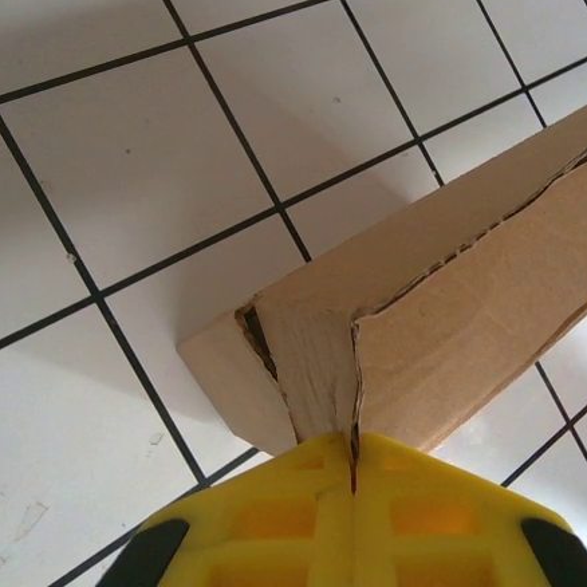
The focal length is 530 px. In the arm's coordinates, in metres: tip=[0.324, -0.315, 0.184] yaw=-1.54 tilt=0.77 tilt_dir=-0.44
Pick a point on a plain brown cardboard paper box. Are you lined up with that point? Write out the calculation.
Plain brown cardboard paper box: pixel (402, 329)
Spot straight below the gripper: (197, 410)
Offset right in the picture ≈ 0.023 m
Offset up in the picture ≈ 0.026 m
Picture right, in the arm's axes = (cos(yaw), sin(yaw)) = (cos(-1.54), sin(-1.54)) = (0.031, -1.000)
Picture up, in the arm's axes = (-sin(yaw), cos(yaw)) = (1.000, 0.031)
Move = offset right × picture right + offset up × picture up = 0.023 × (0.031, -1.000) + 0.026 × (1.000, 0.031) = (0.027, -0.022) m
Goal = tip + move = (0.324, -0.315) + (0.027, -0.022) = (0.351, -0.337) m
Length of the move = √(0.027² + (-0.022)²) = 0.035 m
Lined up (within 0.02 m)? 0.035 ≥ 0.02, so no
